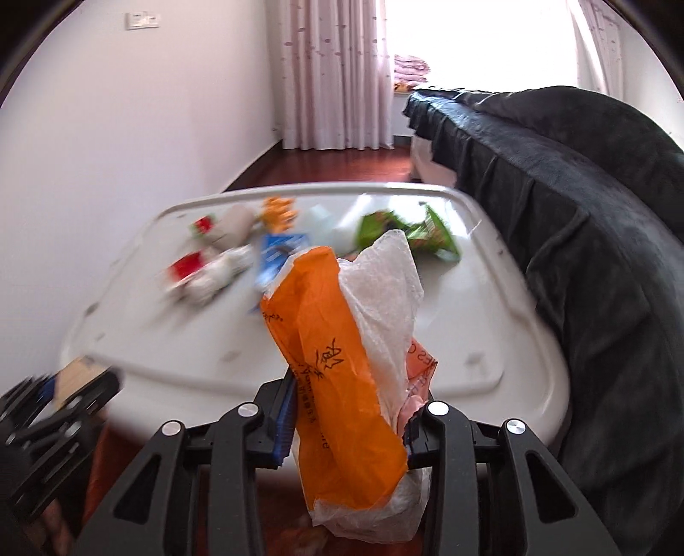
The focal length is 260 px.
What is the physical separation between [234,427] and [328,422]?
1.34 inches

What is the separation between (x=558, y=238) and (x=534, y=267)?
0.048 m

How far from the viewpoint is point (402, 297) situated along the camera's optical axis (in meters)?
0.100

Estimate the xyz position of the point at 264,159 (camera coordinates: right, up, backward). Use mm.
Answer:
(-539, 933, -1551)

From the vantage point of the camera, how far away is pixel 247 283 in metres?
0.296

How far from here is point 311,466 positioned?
89 mm

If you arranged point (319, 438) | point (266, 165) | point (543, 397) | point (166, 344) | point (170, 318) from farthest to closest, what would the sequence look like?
1. point (266, 165)
2. point (170, 318)
3. point (166, 344)
4. point (543, 397)
5. point (319, 438)

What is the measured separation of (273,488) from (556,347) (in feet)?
1.022

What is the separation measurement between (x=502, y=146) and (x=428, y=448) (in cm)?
44.8

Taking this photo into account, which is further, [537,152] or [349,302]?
[537,152]

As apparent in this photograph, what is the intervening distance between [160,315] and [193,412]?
145 millimetres

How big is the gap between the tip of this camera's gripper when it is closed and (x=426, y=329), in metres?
0.135

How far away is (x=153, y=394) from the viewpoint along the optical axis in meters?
0.195

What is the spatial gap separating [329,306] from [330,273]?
0.052 feet

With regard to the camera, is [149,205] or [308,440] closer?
[308,440]

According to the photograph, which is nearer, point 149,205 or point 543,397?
point 543,397

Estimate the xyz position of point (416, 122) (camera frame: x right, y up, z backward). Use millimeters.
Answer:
(289, 701, -857)

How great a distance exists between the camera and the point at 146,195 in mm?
639

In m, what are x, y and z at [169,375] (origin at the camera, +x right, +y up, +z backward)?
(-0.173, -0.077, -0.209)

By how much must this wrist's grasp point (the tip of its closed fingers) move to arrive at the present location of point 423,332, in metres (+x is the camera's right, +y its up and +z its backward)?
(0.073, 0.004, -0.110)

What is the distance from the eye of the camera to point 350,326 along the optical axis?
0.314ft

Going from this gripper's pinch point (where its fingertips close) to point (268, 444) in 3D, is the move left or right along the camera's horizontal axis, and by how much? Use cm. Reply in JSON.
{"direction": "left", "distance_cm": 2.3}

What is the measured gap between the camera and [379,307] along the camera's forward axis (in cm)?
9.7

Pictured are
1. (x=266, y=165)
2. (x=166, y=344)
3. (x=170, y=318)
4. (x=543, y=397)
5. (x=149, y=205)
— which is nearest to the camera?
(x=543, y=397)

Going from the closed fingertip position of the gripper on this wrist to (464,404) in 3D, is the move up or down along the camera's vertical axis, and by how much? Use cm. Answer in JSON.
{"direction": "down", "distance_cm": 5.1}

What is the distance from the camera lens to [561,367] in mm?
186

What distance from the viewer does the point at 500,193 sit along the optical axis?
1.104ft
